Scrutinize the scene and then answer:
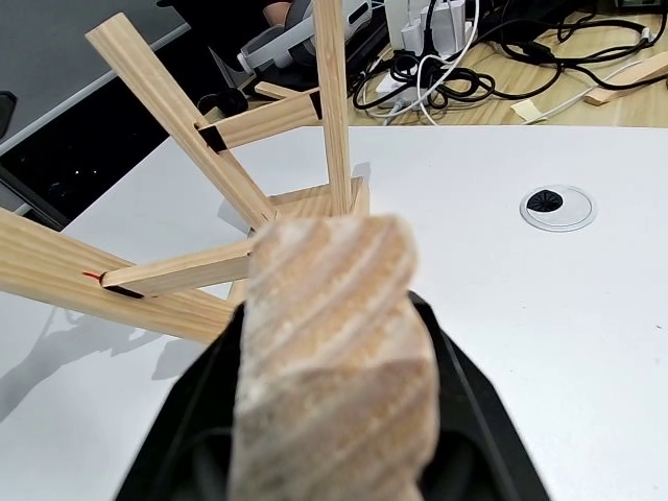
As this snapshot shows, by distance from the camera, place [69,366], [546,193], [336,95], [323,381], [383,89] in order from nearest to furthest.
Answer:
1. [323,381]
2. [336,95]
3. [546,193]
4. [69,366]
5. [383,89]

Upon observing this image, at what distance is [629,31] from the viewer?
0.415m

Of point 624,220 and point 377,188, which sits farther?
point 377,188

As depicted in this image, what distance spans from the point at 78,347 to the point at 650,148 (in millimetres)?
646

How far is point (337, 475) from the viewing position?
0.060 m

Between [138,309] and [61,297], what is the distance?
1.81 inches

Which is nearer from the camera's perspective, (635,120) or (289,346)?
(289,346)

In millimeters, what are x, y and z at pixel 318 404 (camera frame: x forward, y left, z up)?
(62, 3, -26)

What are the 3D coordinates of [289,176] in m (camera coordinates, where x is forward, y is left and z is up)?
(0.459, 0.064, 0.136)

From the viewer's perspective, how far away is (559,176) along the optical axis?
0.304m

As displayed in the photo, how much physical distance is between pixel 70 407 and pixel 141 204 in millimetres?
348

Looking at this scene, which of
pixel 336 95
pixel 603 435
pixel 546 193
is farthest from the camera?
pixel 546 193

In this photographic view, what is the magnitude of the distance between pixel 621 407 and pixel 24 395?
0.573 m

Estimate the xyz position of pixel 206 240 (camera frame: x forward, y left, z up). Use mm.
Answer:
(430, 173, 40)

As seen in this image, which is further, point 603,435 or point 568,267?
point 568,267

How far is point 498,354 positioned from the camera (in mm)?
231

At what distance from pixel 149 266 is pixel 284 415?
17.2 cm

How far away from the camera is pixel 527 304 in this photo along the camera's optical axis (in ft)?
0.804

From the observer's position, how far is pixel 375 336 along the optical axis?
0.208 ft

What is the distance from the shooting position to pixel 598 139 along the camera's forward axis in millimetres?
316

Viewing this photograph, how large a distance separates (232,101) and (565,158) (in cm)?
62.1

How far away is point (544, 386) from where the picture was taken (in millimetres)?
211

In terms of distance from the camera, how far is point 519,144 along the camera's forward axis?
347 millimetres
